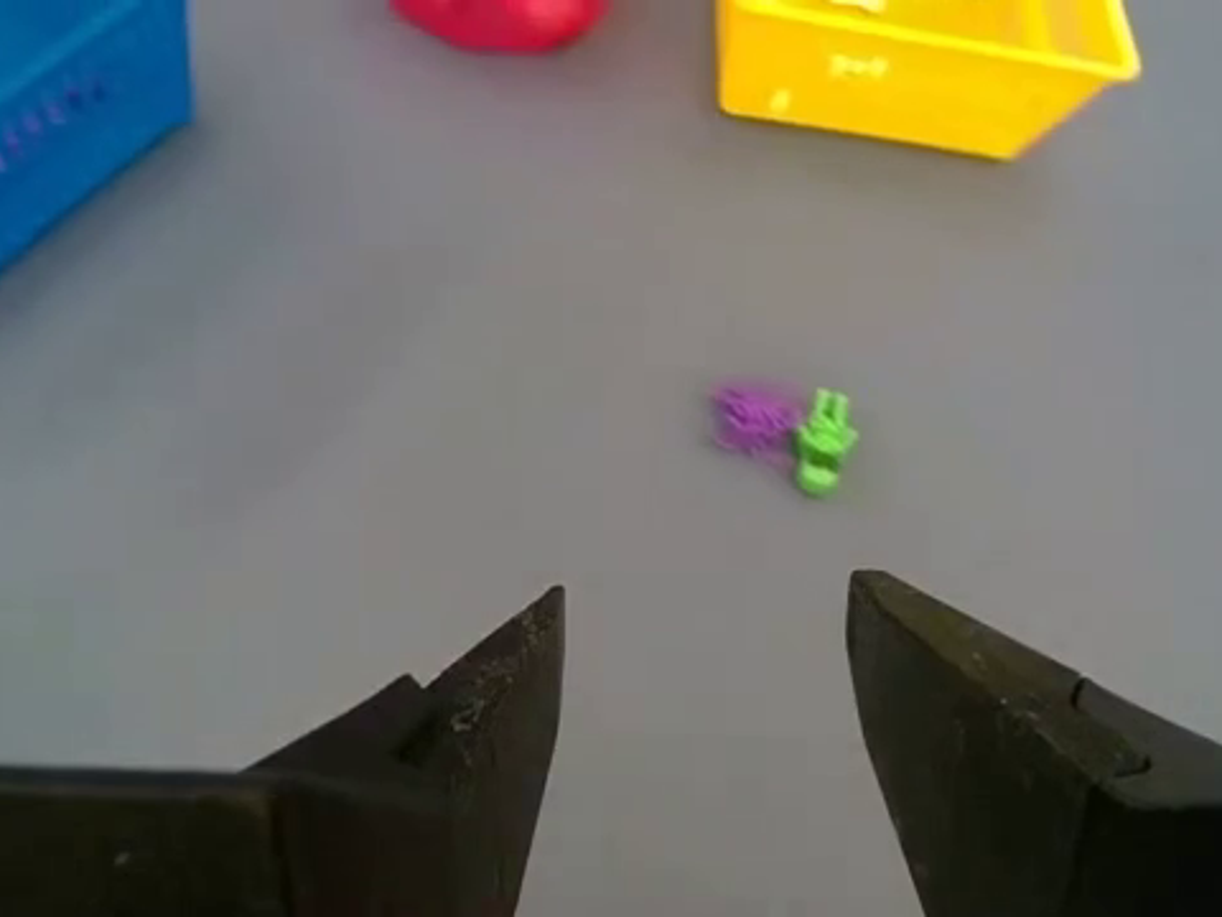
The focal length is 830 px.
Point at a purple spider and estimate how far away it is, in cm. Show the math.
Position in the image: (759, 408)
Edge pixels: (713, 407), (793, 431)
Apparent size = √((793 − 713)² + (431 − 407)²) = 84 px
Actual size ≈ 2.7 cm
Distance = focal length × actual size / apparent size = 830 × 2.7 / 84 = 26.7 cm
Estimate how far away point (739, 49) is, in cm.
29.2
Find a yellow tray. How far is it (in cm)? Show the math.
Position in the image: (955, 75)
Edge pixels: (721, 78), (1134, 78)
Apparent size = 1134 − 721 = 413 px
Actual size ≈ 14.6 cm
Distance = focal length × actual size / apparent size = 830 × 14.6 / 413 = 29.3 cm
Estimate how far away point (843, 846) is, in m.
0.225
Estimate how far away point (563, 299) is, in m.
0.281
